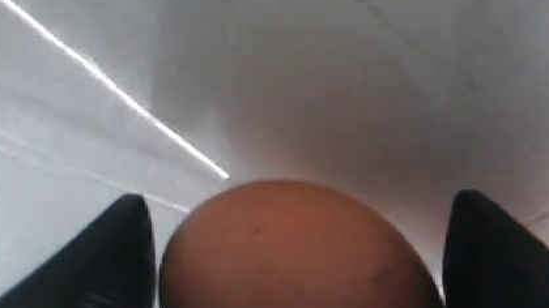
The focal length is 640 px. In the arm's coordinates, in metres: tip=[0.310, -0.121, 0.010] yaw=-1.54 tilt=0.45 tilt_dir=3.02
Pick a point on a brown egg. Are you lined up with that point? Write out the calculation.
Brown egg: at (302, 306)
Spot straight below the gripper: (299, 240)
Gap right in the picture ~ 0.001 m
Gap up in the picture ~ 0.012 m, ignoring height (the point only appears below the landing spot because of the viewpoint)
Picture right, in the arm's axes = (cos(yaw), sin(yaw)) = (cos(-1.54), sin(-1.54)) = (0.031, -1.000)
Picture up, in the arm's axes = (-sin(yaw), cos(yaw)) = (1.000, 0.031)
Move = gap right * picture right + gap up * picture up = 0.001 * (0.031, -1.000) + 0.012 * (1.000, 0.031) = (0.012, -0.001) m
New position = tip + move = (0.310, -0.121) + (0.012, -0.001) = (0.322, -0.122) m
Distance to move = sqrt(0.012**2 + (-0.001)**2) = 0.012 m
Lined up (within 0.02 m)? 0.012 < 0.02, so yes
